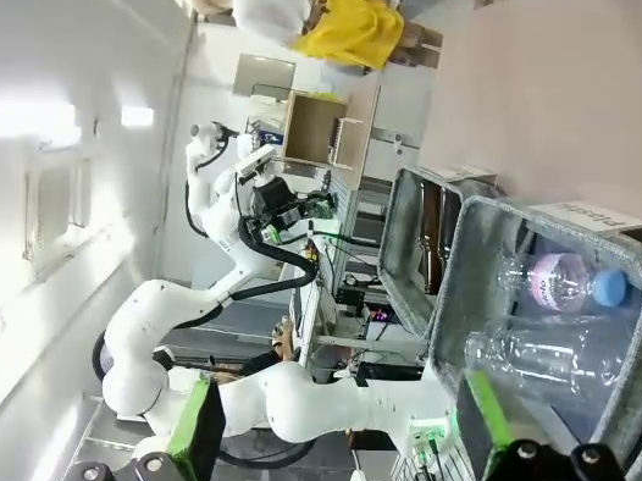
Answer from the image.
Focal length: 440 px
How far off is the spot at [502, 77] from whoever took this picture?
0.61 m

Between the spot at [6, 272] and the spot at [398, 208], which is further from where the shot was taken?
The spot at [6, 272]

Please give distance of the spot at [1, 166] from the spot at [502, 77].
2.60 m

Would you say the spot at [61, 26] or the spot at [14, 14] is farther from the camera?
The spot at [61, 26]

